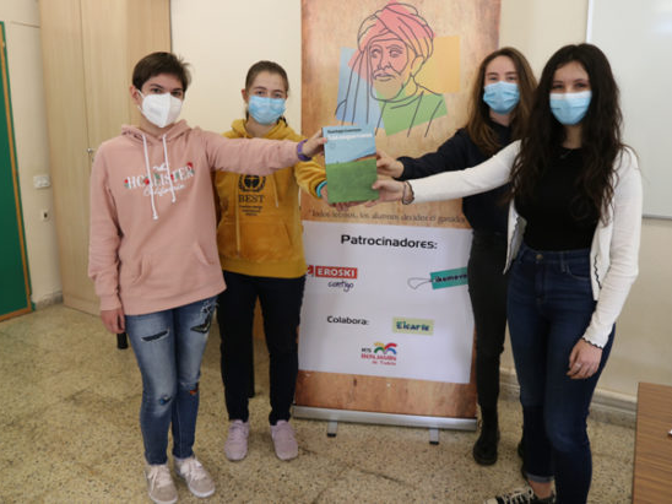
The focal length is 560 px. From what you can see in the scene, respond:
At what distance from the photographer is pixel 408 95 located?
93.8 inches

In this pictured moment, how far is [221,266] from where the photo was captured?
2.21 metres

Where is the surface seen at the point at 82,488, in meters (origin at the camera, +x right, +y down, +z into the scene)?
(-1.03, 0.96, 2.26)

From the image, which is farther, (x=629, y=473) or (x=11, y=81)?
(x=11, y=81)

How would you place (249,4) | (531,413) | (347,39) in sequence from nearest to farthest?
1. (531,413)
2. (347,39)
3. (249,4)

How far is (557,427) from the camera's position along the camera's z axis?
1724mm

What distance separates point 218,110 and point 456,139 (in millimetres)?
2017

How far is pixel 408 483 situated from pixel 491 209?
1.19 meters

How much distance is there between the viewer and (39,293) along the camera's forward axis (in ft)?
14.1

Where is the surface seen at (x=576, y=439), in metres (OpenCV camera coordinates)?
(0.75, 0.58, 1.73)

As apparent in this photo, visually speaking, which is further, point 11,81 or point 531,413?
point 11,81

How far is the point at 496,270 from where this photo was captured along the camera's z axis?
223cm

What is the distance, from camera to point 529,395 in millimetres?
1904

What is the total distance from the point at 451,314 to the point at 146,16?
2.73m

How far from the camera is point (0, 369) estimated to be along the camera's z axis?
329 cm

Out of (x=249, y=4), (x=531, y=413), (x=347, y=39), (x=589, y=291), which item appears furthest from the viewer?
(x=249, y=4)

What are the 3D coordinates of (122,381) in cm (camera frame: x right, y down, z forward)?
(-122, 74, 316)

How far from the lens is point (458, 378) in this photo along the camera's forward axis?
2.65 m

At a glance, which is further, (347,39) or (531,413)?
(347,39)

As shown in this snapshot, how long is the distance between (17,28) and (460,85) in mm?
3277

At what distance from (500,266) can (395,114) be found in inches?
31.1

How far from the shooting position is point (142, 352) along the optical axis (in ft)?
6.34

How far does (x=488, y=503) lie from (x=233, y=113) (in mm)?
2737
